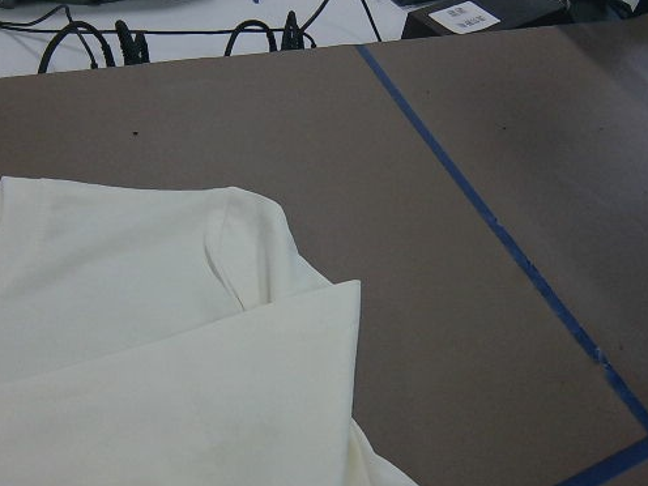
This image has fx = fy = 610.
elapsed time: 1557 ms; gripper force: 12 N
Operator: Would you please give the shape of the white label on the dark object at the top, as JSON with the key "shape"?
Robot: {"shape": "rectangular"}
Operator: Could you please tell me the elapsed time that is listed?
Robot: 1557 ms
Operator: How far is pixel <422, 329> from me, looking through this camera in millimeters? No need to be exact.
Robot: Pixel <422, 329> sits about 359 millimetres away.
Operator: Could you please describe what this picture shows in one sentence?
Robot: A piece of folded white fabric lies on a brown surface marked with blue tape, with black cables and a dark box with a white label along the top edge.
Operator: quick q: pixel <28, 439> farther from cam than pixel <56, 122>? Write 1 for yes and 0 for no.
Robot: 0
Operator: Give me the range from the camera to pixel <187, 230>. Answer in millimeters. No need to be exact.
Robot: Maybe 377 millimetres.
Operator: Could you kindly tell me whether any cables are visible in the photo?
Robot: Yes, near the top.
Operator: Of the shirt near <127, 383> and pixel <366, 5>, is the latter farther from the camera? Write 1 for yes and 0 for no.
Robot: 1
